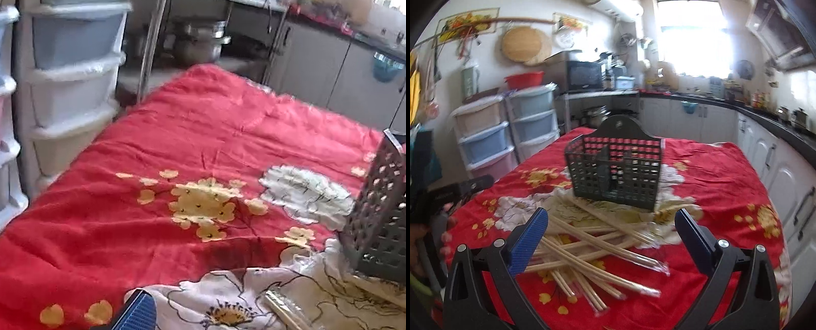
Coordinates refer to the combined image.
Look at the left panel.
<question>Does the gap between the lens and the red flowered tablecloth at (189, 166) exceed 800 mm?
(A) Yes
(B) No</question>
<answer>(B)</answer>
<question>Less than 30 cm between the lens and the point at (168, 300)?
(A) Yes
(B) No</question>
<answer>(A)</answer>
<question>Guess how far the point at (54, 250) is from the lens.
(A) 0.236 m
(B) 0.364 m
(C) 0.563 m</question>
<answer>(A)</answer>
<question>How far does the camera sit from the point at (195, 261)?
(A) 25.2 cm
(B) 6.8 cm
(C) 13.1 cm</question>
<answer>(A)</answer>
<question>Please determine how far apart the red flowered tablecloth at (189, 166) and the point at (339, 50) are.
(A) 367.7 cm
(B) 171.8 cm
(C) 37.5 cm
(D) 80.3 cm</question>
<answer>(B)</answer>
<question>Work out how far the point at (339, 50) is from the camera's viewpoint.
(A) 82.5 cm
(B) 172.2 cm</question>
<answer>(B)</answer>
